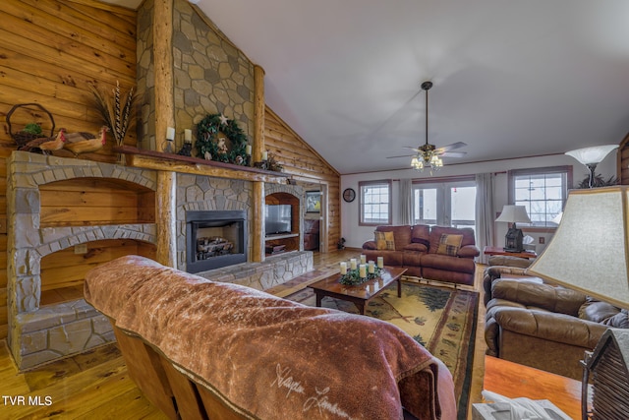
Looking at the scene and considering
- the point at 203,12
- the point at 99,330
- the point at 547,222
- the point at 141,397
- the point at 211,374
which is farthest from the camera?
the point at 547,222

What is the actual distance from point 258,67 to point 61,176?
3.18 metres

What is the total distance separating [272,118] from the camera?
5.49 m

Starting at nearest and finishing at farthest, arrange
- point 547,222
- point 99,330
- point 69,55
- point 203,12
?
point 99,330
point 69,55
point 203,12
point 547,222

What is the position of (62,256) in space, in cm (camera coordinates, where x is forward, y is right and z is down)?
(278, -278, 51)

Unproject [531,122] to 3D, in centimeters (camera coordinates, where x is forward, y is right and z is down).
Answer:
(435, 373, -151)

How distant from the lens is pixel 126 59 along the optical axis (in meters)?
3.22

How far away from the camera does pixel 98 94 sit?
2.83m

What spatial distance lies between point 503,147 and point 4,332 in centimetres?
777

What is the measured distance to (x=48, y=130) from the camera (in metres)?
2.63

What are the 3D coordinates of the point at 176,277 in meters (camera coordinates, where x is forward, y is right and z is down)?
(1.13, -0.62, 0.30)

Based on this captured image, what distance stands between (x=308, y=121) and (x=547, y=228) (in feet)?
17.9

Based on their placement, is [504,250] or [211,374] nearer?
[211,374]

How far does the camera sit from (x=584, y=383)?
0.73 meters

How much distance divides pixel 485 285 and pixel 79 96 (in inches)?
200

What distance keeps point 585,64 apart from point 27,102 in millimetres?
6359

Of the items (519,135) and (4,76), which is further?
(519,135)

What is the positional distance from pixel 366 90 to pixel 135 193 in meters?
3.78

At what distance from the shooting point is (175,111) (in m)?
3.17

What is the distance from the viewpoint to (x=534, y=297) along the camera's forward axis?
2100 mm

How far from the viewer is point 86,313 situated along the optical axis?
227cm

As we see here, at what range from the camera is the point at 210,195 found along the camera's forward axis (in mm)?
3531
